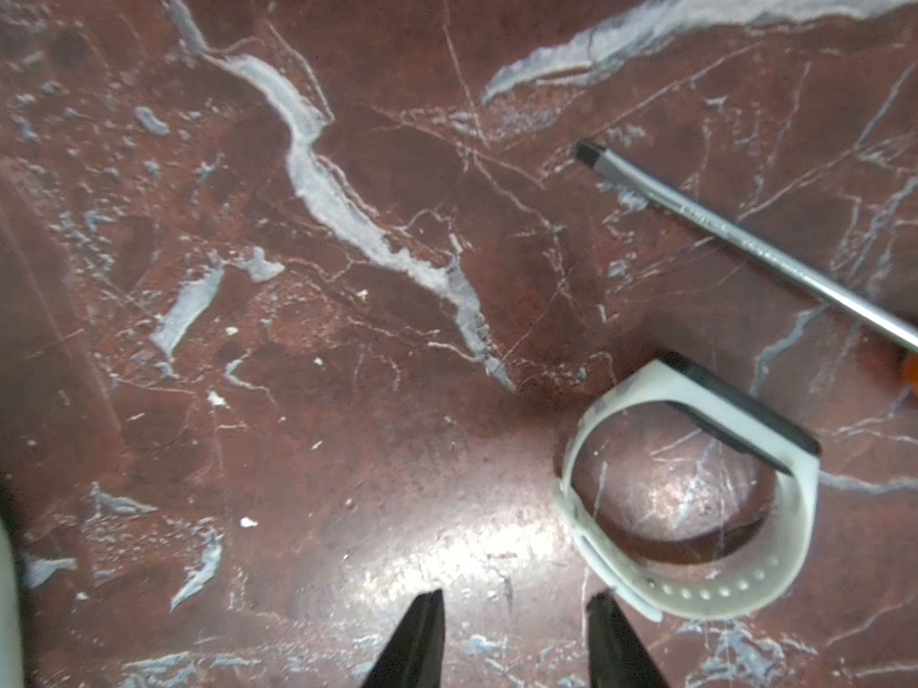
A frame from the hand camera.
For a narrow frame that holds only half the photo, right or left, which half should go in so the white watch near (798, 501) is included? right
Sharing only one half of the picture, right or left, which half would mostly leave out the strap near (708, 596)? left
To set a sponge in the opposite half of the image from the white watch near (798, 501), should the robot put it in the left or right half? left
